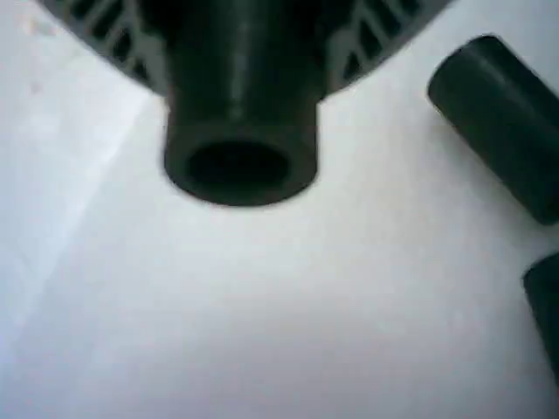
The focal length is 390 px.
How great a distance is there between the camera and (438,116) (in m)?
0.161

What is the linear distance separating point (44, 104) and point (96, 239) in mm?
68

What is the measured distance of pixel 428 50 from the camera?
0.149 metres

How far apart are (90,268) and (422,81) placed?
7.28 inches

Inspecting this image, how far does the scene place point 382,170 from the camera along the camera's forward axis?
0.573ft

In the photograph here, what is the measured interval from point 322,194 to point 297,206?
0.013 m

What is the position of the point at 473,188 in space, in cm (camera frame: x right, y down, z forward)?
(8.3, -1.0, 17.7)

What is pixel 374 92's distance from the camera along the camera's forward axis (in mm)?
158

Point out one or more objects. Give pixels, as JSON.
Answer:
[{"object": "black held sleeve", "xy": [241, 132]}]

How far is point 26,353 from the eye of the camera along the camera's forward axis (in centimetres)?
24.5

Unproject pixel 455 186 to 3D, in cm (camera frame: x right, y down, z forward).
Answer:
(7.5, -1.1, 17.7)

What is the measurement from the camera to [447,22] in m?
0.145

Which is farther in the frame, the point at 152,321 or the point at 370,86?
the point at 152,321

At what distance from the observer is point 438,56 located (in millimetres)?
150

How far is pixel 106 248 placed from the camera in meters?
0.202

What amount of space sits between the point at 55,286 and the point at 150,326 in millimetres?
56
